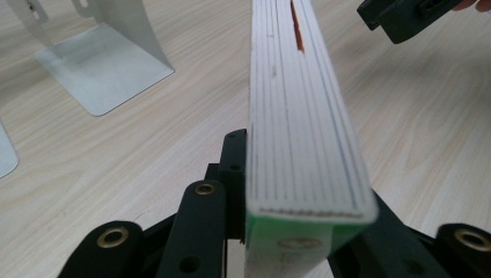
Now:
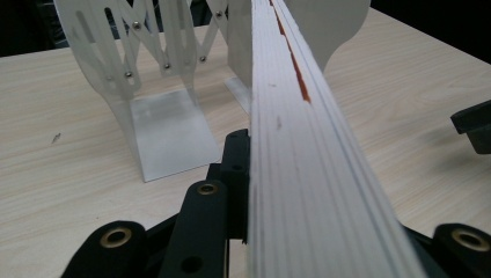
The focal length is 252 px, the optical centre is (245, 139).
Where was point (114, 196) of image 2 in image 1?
out of view
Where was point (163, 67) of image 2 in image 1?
out of view
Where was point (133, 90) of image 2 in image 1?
out of view
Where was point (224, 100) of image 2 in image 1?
[32, 81]
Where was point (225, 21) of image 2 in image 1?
out of view
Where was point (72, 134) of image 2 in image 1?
out of view
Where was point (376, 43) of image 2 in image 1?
out of view
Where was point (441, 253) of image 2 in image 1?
on the gripper
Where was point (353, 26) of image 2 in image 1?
out of view
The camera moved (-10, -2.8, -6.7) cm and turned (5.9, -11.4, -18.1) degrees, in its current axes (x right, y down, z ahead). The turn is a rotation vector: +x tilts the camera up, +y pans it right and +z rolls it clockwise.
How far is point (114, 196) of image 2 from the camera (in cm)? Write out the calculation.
In image 1: out of view, so can't triangulate
Depth ≈ 24.0 cm
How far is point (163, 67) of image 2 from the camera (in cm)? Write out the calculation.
In image 1: out of view, so can't triangulate
Depth ≈ 32.9 cm
